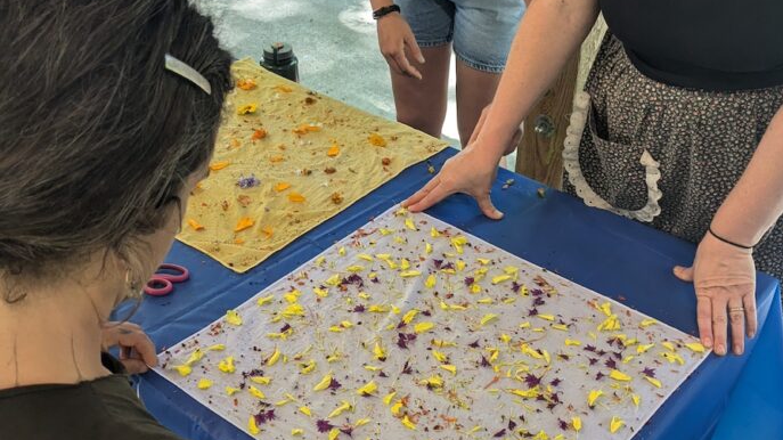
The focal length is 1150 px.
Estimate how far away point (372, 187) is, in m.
1.810
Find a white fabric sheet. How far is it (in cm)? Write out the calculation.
Position in the image: (441, 385)
Edges: (165, 352), (646, 418)
Apparent size = √((646 − 165)² + (418 − 352)²) = 486 px
Real size ≈ 61.8 cm
Depth = focal length × real size / apparent size = 1150 × 61.8 / 486 = 146.2 cm
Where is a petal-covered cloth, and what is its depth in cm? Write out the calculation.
Position in the image: (288, 166)
Edges: (184, 221), (384, 117)
Apparent size = √((384 − 184)² + (221 − 117)²) = 225 px
Real size ≈ 36.4 cm
Depth = focal length × real size / apparent size = 1150 × 36.4 / 225 = 186.0 cm
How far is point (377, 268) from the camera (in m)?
1.641
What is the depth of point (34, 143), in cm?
106.2
